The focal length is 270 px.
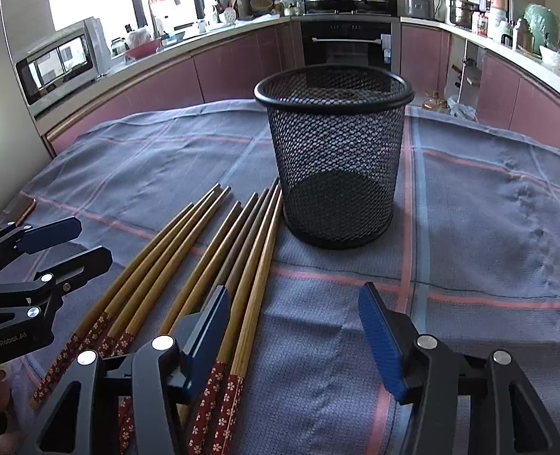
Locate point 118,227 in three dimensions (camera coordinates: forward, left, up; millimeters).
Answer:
(223, 152, -1)

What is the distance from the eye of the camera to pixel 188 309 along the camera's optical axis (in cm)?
15.1

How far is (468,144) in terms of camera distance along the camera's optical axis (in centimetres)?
22.9

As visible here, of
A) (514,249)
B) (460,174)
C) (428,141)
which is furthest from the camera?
(428,141)

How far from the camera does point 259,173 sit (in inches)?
9.76

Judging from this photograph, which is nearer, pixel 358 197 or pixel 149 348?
pixel 149 348

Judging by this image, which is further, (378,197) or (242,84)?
(242,84)

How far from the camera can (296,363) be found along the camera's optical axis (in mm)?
125

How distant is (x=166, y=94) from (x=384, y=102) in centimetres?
102.9

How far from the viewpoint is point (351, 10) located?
1.74 meters

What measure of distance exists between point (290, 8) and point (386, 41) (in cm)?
99.0

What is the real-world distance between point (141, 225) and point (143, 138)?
0.21 m

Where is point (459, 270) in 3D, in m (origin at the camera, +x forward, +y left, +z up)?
(0.143, -0.112, -0.027)

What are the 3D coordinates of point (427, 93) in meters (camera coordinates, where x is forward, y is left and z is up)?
(1.874, -1.249, 1.146)

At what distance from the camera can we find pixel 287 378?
0.12 m

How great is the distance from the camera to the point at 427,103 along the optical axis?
146.4cm

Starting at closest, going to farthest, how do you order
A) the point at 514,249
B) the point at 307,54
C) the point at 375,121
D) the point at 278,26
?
the point at 375,121 < the point at 514,249 < the point at 278,26 < the point at 307,54

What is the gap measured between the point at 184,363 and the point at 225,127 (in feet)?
1.00

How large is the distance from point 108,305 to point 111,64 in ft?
3.53

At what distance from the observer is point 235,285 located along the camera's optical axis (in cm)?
16.2

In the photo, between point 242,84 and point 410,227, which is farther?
point 242,84

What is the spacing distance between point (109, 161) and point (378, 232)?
367mm

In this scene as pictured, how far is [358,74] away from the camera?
6.10 inches
